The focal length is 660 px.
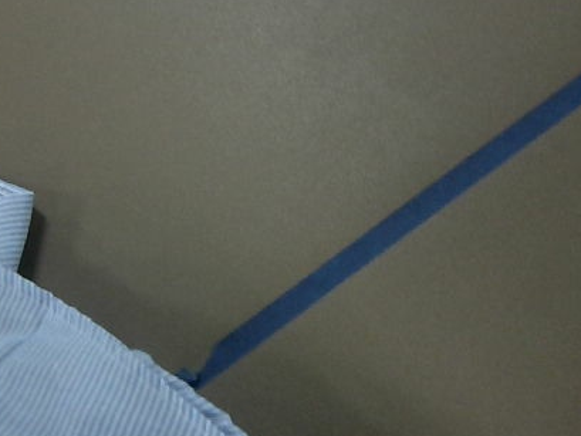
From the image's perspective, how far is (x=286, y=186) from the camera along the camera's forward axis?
257mm

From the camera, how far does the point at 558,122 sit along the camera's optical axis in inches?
9.73

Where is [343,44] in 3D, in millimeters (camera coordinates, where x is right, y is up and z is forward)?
(22, 73, 274)

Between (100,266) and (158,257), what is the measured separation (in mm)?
24

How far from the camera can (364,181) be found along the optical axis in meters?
0.253

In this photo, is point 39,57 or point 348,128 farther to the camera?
point 39,57

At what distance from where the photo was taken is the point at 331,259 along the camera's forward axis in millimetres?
244

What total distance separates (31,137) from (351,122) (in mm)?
140

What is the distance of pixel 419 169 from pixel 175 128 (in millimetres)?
102

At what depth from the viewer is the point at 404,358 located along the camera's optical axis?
22.9 centimetres

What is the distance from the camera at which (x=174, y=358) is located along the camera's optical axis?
0.792 feet

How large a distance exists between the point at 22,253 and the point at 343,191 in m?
0.133

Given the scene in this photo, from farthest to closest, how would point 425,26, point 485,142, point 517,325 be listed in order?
point 425,26, point 485,142, point 517,325

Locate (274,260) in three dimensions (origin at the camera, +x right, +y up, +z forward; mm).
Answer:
(-6, -16, 248)

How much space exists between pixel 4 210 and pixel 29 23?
9.8 cm

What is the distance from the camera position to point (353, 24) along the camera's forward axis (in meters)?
0.276

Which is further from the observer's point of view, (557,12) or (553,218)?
(557,12)

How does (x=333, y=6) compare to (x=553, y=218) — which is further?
(x=333, y=6)

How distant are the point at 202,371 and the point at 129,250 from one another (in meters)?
0.057

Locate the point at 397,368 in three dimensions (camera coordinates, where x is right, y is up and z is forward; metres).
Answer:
(0.036, -0.051, 0.228)

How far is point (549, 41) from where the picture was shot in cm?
25.8

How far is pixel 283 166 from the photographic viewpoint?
0.854 ft

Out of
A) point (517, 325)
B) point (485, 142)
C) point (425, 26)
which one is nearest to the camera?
point (517, 325)
